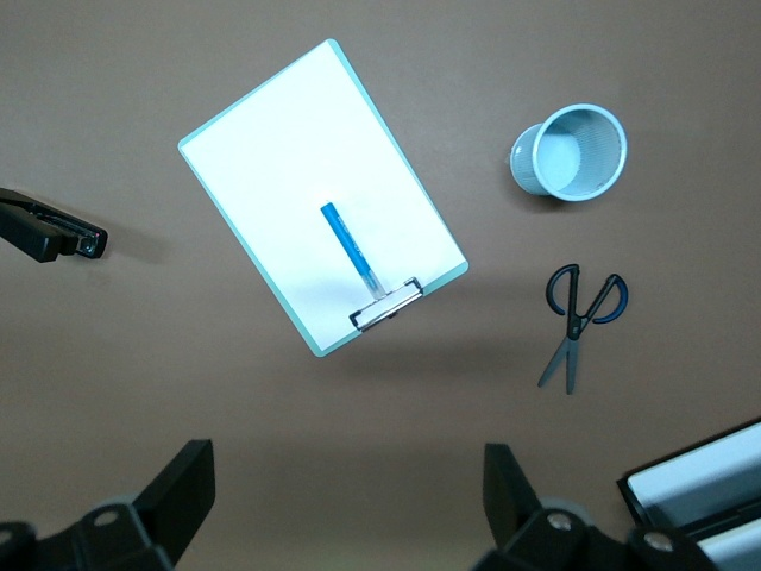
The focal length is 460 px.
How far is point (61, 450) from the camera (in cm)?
61.5
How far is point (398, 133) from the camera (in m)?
0.531
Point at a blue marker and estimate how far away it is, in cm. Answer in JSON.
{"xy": [351, 249], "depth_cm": 53.6}
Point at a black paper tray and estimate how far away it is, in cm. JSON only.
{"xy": [702, 488], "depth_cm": 56.6}
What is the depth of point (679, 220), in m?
0.535
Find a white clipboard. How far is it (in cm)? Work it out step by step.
Location: (322, 192)
Edge pixels: (253, 91), (387, 292)
Span in pixels = sqrt((387 - 253)^2 + (292 - 91)^2) = 242 px
Real span ≈ 28.1 cm
Depth = focal length * real span / span in pixels = 460 * 28.1 / 242 = 53.4 cm
